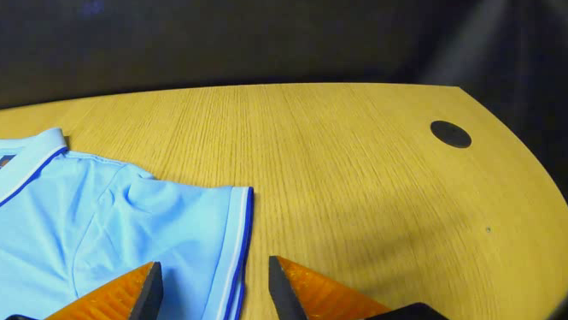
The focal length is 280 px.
**What is the depth value of the spot at column 244, row 160?**
About 8.9 inches

**Is the camera more than 5.7 inches away from the table at column 376, row 171? Reply YES or NO.**
YES

**What's the distance from my viewpoint to the shirt at column 26, row 240?**
About 5.0 inches

**I want to know how far the spot at column 124, row 76 is from the camera.**
About 12.2 inches

**I'm wondering how far the shirt at column 26, row 240 is from the table at column 376, row 171.**
About 11.4 inches

**Work out how far the spot at column 72, row 139 is from the spot at column 50, row 175.**
About 2.6 inches

